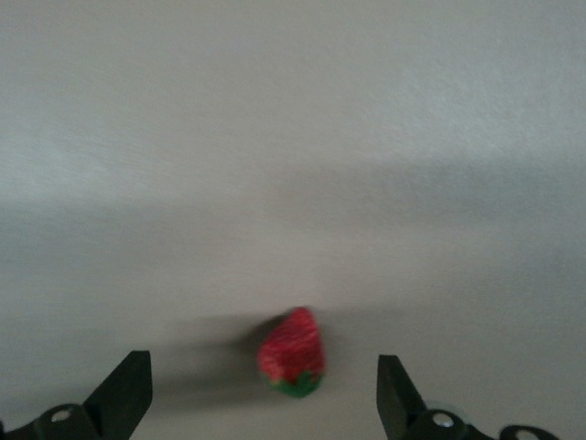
Prompt: Need to know if the surface at x=445, y=413 is further from the camera than the surface at x=11, y=95.
1: Yes
2: No
Response: 2

Prompt: From the camera, how far is the surface at x=224, y=143?
1: 175 mm
2: 273 mm
Response: 1

Prompt: How far off is the surface at x=25, y=61 from whoever took this picture?
1: 360 mm
2: 778 mm
3: 77 mm
4: 167 mm
Response: 4

Prompt: Estimate the distance between the camera and the surface at x=184, y=238.
1: 178 mm
2: 90 mm
3: 352 mm
Response: 1

Prompt: How far is it from the surface at x=25, y=61 over to the surface at x=224, y=143?
1: 44 mm
2: 93 mm
3: 64 mm
4: 135 mm
Response: 2

Prompt: Next, the distance between the surface at x=11, y=95 and the surface at x=505, y=135.
1: 224 mm
2: 385 mm
Response: 1

